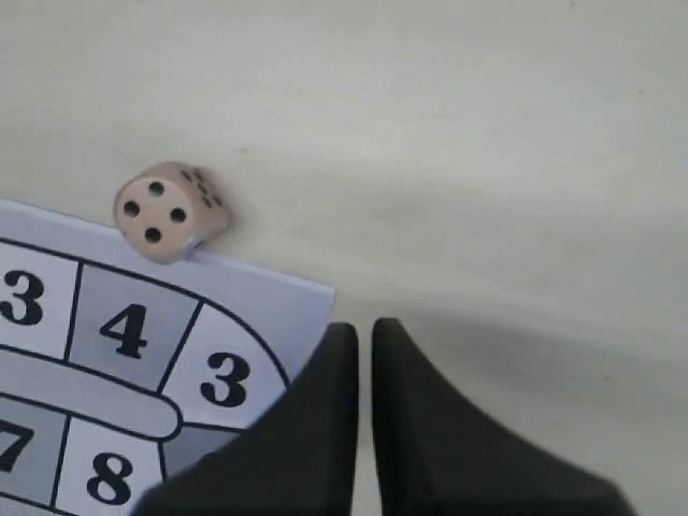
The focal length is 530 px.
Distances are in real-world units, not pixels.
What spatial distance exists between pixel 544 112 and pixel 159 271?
15.8 centimetres

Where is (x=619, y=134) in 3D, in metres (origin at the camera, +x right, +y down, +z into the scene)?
(0.099, -0.036, 0.191)

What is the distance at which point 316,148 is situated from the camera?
0.660 ft

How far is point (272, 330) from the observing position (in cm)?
20.9

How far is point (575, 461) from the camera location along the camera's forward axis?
8.11 inches

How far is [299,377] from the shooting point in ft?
0.29

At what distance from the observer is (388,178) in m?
0.20

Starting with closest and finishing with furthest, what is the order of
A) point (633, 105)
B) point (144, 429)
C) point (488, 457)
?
point (488, 457)
point (633, 105)
point (144, 429)

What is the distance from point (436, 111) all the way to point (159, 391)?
0.512 ft

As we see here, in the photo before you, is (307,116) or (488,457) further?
(307,116)

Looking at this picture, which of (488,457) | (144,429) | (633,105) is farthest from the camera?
(144,429)

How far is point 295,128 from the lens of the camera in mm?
201

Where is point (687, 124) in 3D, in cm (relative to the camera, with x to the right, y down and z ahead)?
(12.1, -4.0, 18.9)

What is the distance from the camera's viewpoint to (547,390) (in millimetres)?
203

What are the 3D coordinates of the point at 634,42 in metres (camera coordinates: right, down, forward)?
(0.102, -0.068, 0.188)

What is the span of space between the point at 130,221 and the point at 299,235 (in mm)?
60

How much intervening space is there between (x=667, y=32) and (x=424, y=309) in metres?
0.13

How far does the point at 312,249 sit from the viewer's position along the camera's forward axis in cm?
20.5

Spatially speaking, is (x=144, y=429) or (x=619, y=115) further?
(x=144, y=429)

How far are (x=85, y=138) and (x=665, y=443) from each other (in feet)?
0.82

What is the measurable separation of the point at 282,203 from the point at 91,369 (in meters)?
0.10

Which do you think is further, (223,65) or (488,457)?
(223,65)

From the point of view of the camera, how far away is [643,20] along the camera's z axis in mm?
187
